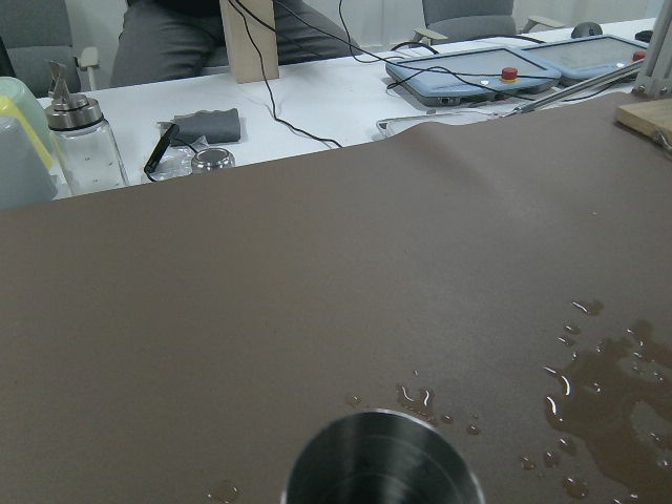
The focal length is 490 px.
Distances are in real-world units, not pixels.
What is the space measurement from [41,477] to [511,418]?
0.240m

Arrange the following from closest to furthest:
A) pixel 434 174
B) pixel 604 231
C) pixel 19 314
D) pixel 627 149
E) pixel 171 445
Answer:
pixel 171 445
pixel 19 314
pixel 604 231
pixel 434 174
pixel 627 149

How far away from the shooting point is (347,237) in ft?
1.298

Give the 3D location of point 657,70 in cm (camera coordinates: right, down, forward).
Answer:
(40.6, -23.3, 61.3)

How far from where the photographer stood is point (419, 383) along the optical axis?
0.914 feet

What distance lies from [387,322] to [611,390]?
133 millimetres

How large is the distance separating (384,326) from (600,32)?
4.204 feet

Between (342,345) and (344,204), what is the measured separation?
16.9 centimetres

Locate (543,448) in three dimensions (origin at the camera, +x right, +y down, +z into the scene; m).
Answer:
(0.104, 0.098, 0.246)

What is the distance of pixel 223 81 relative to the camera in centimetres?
105.4

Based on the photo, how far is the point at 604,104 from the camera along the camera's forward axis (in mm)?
620

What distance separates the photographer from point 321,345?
0.995 feet

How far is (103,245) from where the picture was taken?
1.290 feet

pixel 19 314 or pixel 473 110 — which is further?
pixel 473 110

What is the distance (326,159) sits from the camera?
50.9cm

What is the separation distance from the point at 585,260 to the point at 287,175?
10.80 inches

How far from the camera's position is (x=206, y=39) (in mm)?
1230

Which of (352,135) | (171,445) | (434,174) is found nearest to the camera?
(171,445)

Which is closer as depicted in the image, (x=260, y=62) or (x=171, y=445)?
(x=171, y=445)

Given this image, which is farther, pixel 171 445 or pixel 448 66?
pixel 448 66

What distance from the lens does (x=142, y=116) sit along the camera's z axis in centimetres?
89.8

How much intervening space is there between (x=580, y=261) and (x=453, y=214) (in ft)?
0.349

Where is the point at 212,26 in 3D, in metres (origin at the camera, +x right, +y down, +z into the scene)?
(-0.315, -0.581, 1.242)
